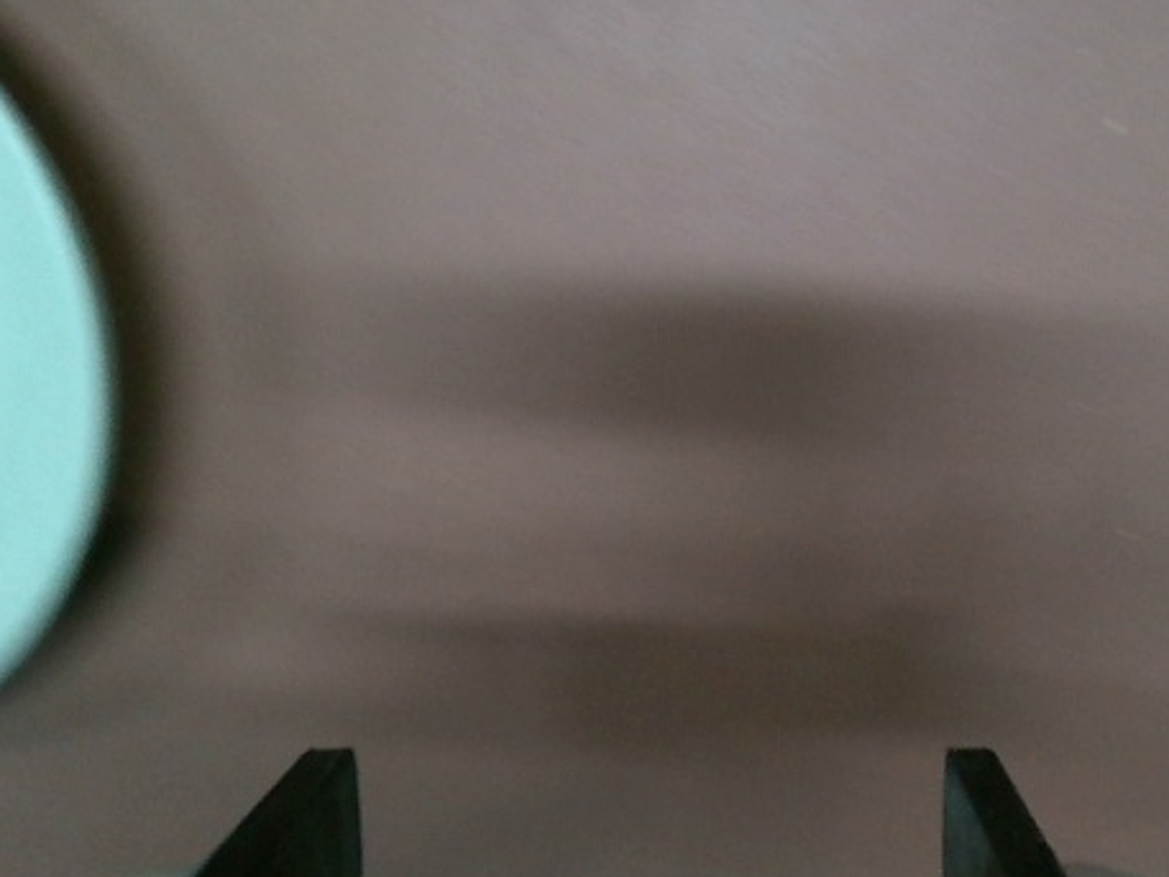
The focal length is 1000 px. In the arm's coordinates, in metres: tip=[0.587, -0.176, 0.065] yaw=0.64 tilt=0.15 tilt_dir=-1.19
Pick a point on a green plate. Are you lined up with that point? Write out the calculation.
Green plate: pixel (1, 356)
Spot straight below the gripper: (684, 583)
Offset right in the picture ≈ -0.152 m
Offset up in the picture ≈ 0.058 m
Picture right, in the arm's axes = (cos(yaw), sin(yaw)) = (cos(0.64), sin(0.64)) = (0.802, 0.597)
Picture up, in the arm's axes = (-sin(yaw), cos(yaw)) = (-0.597, 0.802)
Move = offset right × picture right + offset up × picture up = -0.152 × (0.802, 0.597) + 0.058 × (-0.597, 0.802) = (-0.157, -0.044) m
New position = tip + move = (0.587, -0.176) + (-0.157, -0.044) = (0.430, -0.220) m
Distance to move = √((-0.157)² + (-0.044)²) = 0.163 m
Lined up (within 0.02 m)? 0.163 ≥ 0.02, so no
